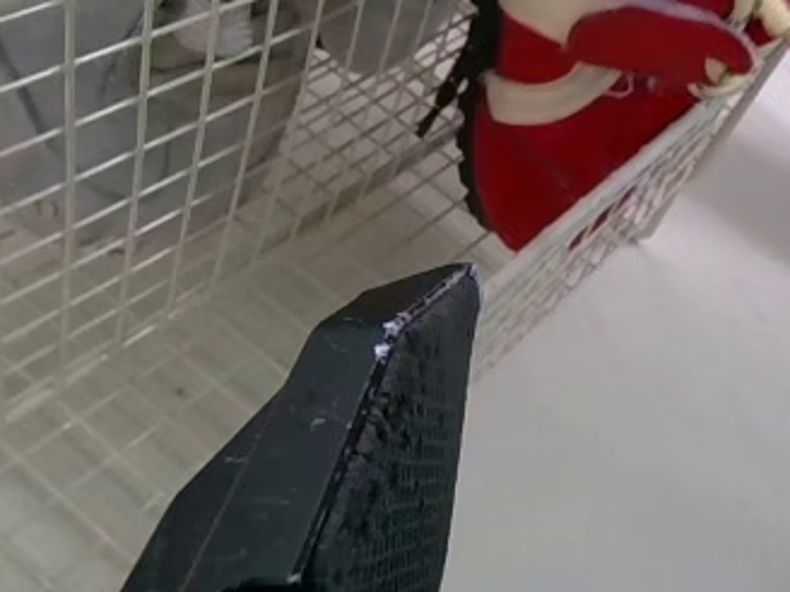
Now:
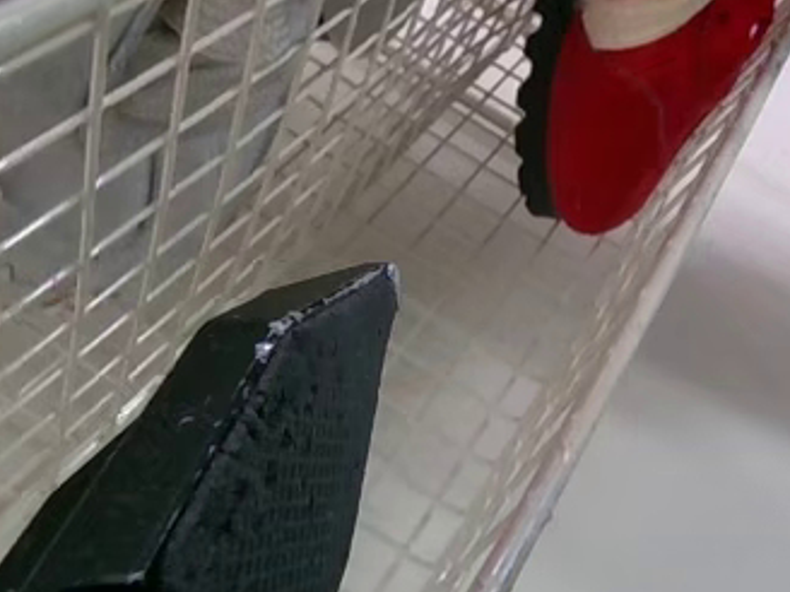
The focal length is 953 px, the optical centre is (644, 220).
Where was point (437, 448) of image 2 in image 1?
hidden
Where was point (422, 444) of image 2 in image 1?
hidden
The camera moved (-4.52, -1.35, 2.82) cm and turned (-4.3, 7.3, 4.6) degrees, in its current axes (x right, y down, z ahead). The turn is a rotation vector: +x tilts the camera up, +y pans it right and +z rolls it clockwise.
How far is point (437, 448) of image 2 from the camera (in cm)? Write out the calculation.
In image 1: hidden, so can't triangulate
Depth by eye ≈ 22.9 cm
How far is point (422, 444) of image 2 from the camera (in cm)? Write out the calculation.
In image 1: hidden, so can't triangulate
Depth by eye ≈ 22.8 cm
